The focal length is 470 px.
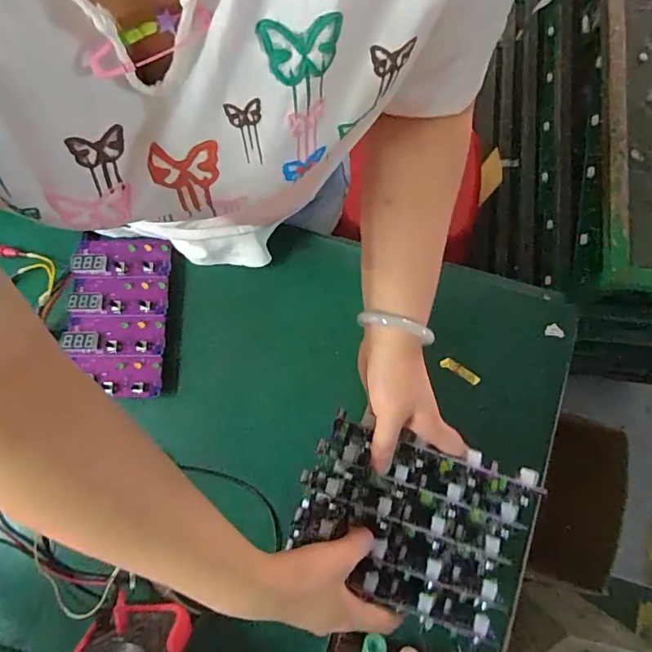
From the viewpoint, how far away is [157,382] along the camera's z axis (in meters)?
0.53

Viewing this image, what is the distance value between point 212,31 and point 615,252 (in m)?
0.52

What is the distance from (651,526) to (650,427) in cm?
25.4

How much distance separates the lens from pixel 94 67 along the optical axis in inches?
8.17

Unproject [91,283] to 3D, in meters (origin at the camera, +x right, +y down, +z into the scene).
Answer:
(-0.274, -0.049, 0.551)

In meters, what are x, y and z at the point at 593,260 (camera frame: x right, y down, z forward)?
(0.366, -0.090, 0.643)

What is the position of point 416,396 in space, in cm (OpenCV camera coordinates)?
(7.3, 5.7, 38.3)

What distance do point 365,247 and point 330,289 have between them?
0.678 feet

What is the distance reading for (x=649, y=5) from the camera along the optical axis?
1.998 feet

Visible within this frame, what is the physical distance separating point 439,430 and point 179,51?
0.32m

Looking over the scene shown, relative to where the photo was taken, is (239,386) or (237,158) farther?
(239,386)

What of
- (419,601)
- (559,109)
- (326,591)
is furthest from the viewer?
(559,109)

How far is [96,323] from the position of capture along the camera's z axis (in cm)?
53.8

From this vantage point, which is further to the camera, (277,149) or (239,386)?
(239,386)

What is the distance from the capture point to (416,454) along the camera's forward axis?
0.43 meters

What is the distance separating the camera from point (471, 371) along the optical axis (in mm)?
541

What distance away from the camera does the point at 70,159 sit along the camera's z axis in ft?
0.79

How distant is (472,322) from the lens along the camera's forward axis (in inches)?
22.41

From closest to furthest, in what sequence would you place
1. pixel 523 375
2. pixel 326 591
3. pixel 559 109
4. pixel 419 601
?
pixel 326 591
pixel 419 601
pixel 523 375
pixel 559 109

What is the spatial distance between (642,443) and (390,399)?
1196 mm

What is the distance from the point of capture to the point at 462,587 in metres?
0.40

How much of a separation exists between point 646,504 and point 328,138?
137.8cm

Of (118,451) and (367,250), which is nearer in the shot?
(118,451)
